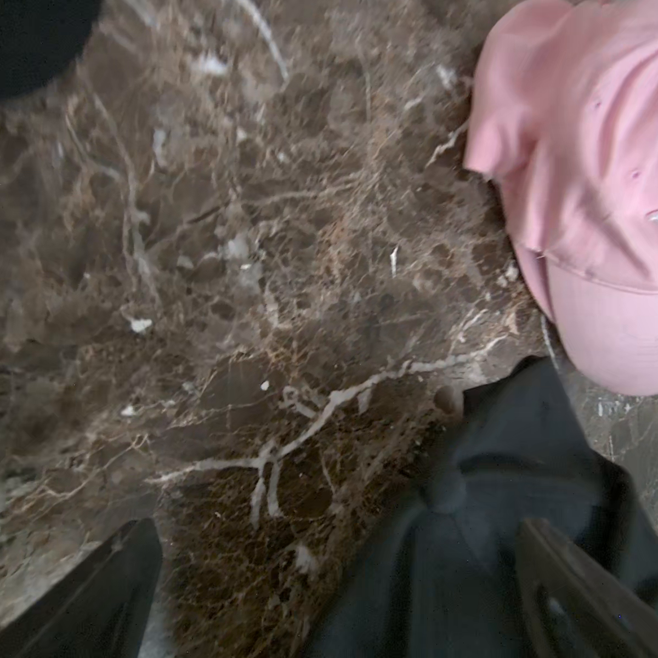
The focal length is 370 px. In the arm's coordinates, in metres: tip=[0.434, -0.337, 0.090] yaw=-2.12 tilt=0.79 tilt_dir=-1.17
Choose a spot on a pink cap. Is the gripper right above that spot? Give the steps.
Pink cap: at (600, 129)
Spot straight below the gripper: (245, 475)
Offset right in the picture ≈ 0.174 m
Offset up in the picture ≈ 0.171 m
Picture right, in the arm's axes = (cos(yaw), sin(yaw)) = (cos(-2.12), sin(-2.12)) = (-0.522, -0.853)
Picture up, in the arm's axes = (-sin(yaw), cos(yaw)) = (0.853, -0.522)
Move = offset right · picture right + offset up · picture up = 0.174 · (-0.522, -0.853) + 0.171 · (0.853, -0.522) = (0.055, -0.238) m
Target = tip + move = (0.434, -0.337) + (0.055, -0.238) = (0.489, -0.575) m
Distance to move = √(0.055² + (-0.238)²) = 0.244 m
Lined up (within 0.02 m)? 0.244 ≥ 0.02, so no
